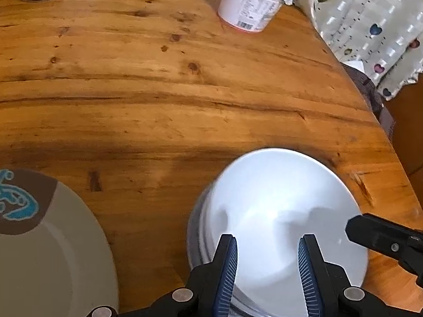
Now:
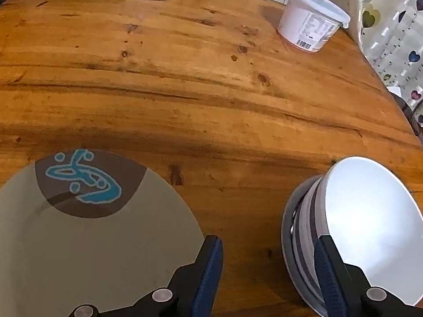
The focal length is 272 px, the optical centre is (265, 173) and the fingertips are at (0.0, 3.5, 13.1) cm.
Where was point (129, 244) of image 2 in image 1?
[47, 257]
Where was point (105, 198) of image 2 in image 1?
[25, 215]
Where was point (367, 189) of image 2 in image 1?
[281, 179]
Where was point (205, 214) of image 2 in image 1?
[121, 218]
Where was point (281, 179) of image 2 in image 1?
[205, 174]
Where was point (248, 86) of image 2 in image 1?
[176, 77]
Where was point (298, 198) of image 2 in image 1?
[204, 196]
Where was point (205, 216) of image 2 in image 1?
[122, 220]
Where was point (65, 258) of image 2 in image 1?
[0, 273]
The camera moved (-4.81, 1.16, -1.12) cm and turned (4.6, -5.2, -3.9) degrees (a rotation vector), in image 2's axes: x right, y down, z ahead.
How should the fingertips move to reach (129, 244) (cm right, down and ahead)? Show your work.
Same point in image 1: (47, 257)
Lens distortion: too large to triangulate
Depth by eye ≈ 14.2 cm
Right of the camera ≈ -8.0 cm
Down from the camera ≈ 4.2 cm
Offset = (right, down, depth) − fingertips = (-8.0, 4.2, 14.2) − (0.0, 3.5, 13.1) = (-8.0, 0.7, 1.1) cm
If I closed now, would that point be between the fingertips? no
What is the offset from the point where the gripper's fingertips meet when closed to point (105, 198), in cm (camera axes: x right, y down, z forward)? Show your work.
Same point in image 1: (25, 215)
Lens distortion: too large to triangulate
Depth by eye ≈ 14.7 cm
Right of the camera ≈ -10.0 cm
Down from the camera ≈ 1.6 cm
Offset = (right, down, depth) − fingertips = (-10.0, 1.6, 14.7) − (0.0, 3.5, 13.1) = (-10.0, -1.9, 1.6) cm
If I closed now, would that point be between the fingertips? no
